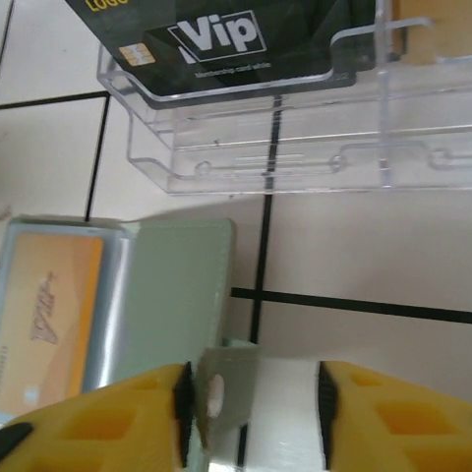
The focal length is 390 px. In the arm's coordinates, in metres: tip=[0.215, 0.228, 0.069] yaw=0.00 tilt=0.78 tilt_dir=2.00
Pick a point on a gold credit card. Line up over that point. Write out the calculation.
Gold credit card: pixel (37, 366)
Spot straight below the gripper: (315, 363)
Gap right in the image ~ -0.132 m
Gap up in the image ~ -0.003 m
Image right, in the arm's axes = (cos(yaw), sin(yaw)) = (cos(0.00), sin(0.00)) = (1.000, 0.000)
Image up, in the arm's axes = (-sin(yaw), cos(yaw)) = (0.000, 1.000)
Move = gap right * image right + gap up * image up = -0.132 * (1.000, 0.000) + (-0.003) * (0.000, 1.000) = (-0.132, -0.003) m
Target = tip + move = (0.215, 0.228) + (-0.132, -0.003) = (0.083, 0.225) m
Length of the move = sqrt((-0.132)**2 + (-0.003)**2) = 0.132 m
Lined up before the move (within 0.02 m)? 0.132 >= 0.02, so no
